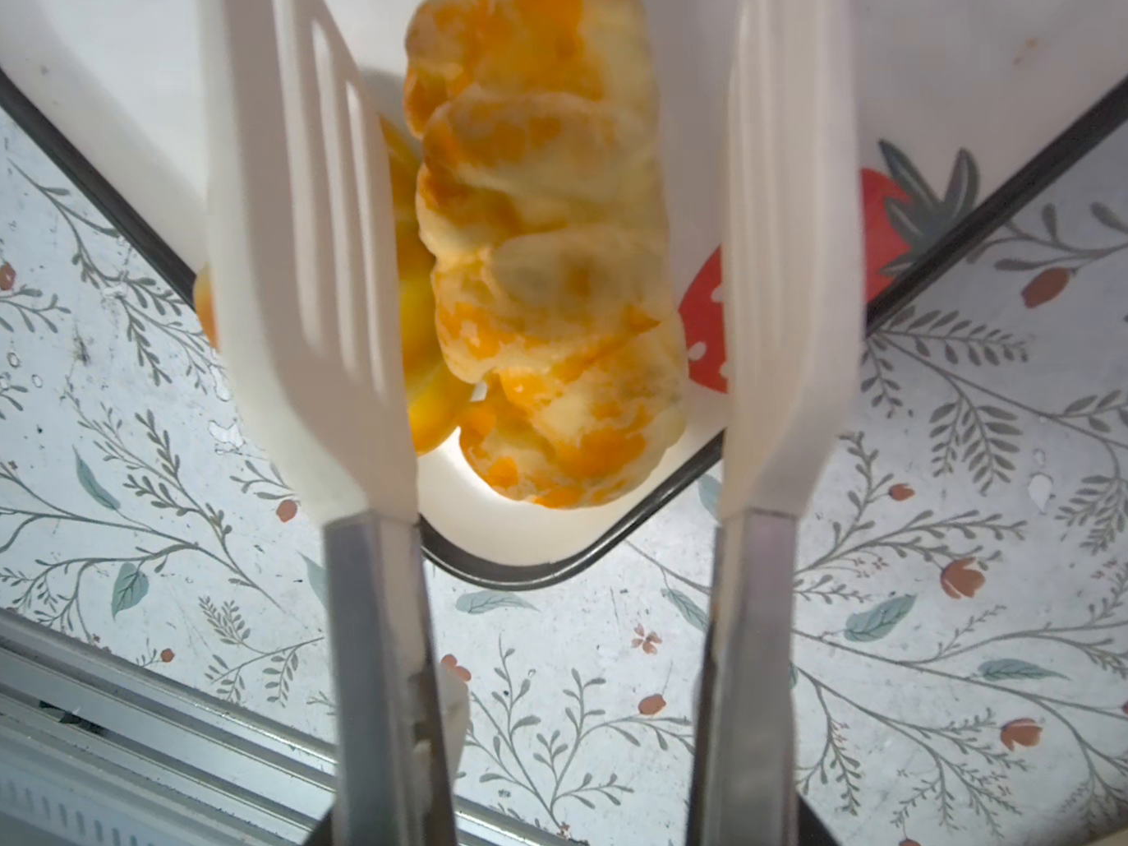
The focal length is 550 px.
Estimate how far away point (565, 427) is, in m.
0.128
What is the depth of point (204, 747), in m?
0.259
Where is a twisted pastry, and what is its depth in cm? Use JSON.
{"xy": [550, 246], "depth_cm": 11.6}
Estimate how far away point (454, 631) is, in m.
0.211
